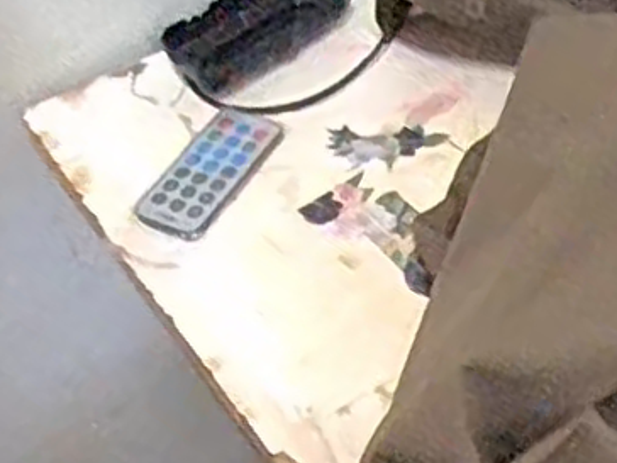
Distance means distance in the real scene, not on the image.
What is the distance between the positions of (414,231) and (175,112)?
16.3cm

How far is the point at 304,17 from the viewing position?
603 mm

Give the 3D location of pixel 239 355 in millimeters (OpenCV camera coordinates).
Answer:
(-29, 55, 472)

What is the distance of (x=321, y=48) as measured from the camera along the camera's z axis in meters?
0.594

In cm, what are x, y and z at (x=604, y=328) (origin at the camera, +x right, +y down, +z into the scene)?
(9.3, 3.0, 32.3)

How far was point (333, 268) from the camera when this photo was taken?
0.491m

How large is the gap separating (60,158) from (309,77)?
136mm

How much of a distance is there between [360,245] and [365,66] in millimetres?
126

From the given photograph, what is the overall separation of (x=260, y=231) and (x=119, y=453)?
0.417 metres

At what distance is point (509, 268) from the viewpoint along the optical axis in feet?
1.188

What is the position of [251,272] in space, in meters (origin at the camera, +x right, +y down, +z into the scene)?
(-0.025, 0.019, 0.501)

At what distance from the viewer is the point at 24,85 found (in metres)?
0.609

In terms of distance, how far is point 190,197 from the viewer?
0.527 meters

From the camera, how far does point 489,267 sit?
37.2cm

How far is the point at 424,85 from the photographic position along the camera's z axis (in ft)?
1.850

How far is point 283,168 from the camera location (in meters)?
0.539

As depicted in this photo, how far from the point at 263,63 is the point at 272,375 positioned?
0.667 feet
